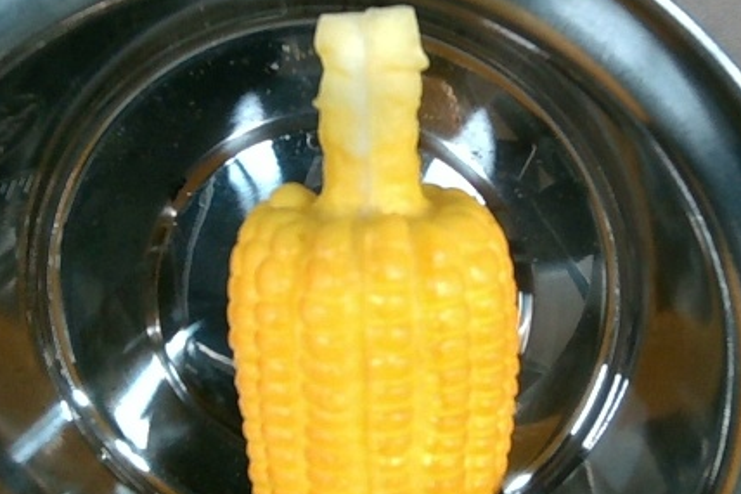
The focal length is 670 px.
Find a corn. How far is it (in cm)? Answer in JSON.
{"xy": [371, 288], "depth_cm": 10.3}
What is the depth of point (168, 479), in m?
0.22
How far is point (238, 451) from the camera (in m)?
0.24
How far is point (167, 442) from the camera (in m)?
0.22
